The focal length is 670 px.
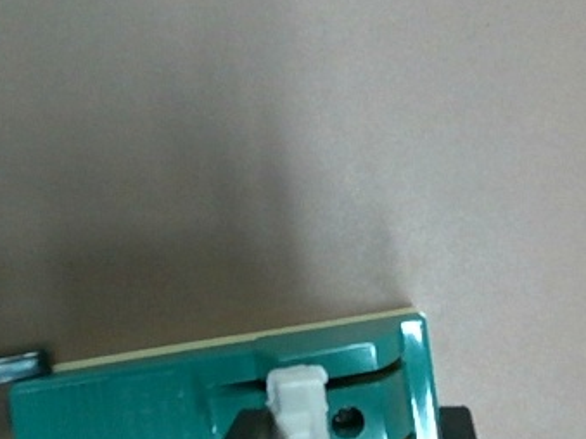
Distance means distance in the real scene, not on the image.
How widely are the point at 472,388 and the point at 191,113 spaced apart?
133mm

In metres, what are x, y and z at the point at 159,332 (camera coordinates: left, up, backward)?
(0.042, -0.036, -0.224)

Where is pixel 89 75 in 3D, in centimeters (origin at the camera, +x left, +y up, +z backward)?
(6.5, 4.7, -22.7)

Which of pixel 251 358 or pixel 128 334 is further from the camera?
pixel 128 334

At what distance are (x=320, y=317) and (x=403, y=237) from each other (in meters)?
0.039

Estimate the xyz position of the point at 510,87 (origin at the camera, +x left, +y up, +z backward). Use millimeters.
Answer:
(-77, 47, -227)

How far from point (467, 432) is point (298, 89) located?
0.423ft

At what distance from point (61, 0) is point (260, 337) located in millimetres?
126

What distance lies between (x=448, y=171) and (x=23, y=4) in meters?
0.149

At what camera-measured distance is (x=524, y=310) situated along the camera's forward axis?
225 millimetres

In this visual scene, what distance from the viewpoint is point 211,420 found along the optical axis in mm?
193

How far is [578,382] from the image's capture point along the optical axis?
22.4 cm

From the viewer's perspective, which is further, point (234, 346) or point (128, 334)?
point (128, 334)

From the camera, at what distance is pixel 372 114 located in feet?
0.744

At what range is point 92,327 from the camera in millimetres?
224

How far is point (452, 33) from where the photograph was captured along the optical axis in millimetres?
228

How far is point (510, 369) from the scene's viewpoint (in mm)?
224

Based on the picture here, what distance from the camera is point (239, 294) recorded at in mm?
225

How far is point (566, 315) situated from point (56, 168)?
177 mm

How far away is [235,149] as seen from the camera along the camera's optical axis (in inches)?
8.92

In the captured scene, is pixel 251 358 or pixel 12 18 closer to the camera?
pixel 251 358
